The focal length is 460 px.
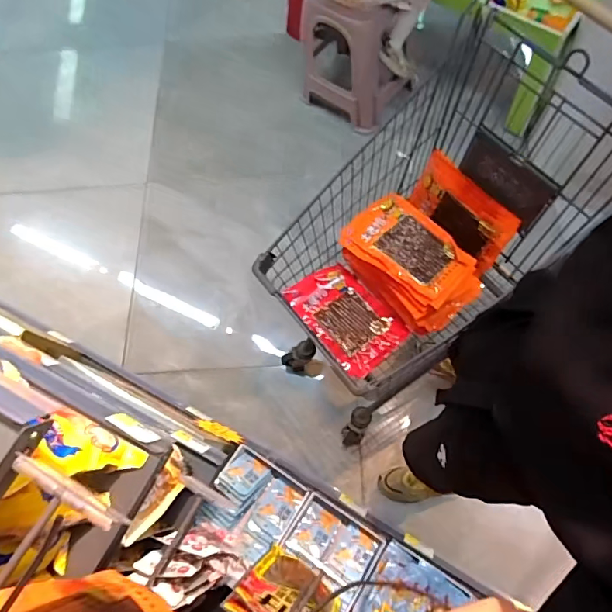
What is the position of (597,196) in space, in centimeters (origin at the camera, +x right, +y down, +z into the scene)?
(56.8, -21.3, 85.1)

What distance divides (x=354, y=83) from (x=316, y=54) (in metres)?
0.253

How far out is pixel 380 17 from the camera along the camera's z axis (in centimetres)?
151.8

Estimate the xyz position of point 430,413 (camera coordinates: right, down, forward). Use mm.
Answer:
(387, 337, 1386)

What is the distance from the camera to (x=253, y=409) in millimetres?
1477

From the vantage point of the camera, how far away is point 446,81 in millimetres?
1001

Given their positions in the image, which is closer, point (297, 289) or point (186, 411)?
point (297, 289)

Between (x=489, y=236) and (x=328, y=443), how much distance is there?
2.590 feet

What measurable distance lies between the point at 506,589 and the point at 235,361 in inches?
39.50

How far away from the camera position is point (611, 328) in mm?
304

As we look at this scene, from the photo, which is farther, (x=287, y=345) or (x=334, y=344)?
(x=287, y=345)

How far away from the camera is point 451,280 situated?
0.979 metres

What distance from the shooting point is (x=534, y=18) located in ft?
4.643

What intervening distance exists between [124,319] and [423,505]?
1.194 metres

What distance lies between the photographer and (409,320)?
1029 mm

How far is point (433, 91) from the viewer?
3.289 ft

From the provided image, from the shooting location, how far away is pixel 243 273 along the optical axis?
166.0 cm

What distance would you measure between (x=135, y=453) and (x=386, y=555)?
0.681 metres

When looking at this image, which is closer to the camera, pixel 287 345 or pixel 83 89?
pixel 287 345

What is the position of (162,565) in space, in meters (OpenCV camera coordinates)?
(-0.183, 0.335, 0.598)

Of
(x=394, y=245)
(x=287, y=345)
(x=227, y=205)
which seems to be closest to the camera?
(x=394, y=245)

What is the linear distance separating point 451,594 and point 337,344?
0.607 metres

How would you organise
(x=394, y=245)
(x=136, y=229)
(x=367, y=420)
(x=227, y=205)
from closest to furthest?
(x=394, y=245)
(x=367, y=420)
(x=227, y=205)
(x=136, y=229)
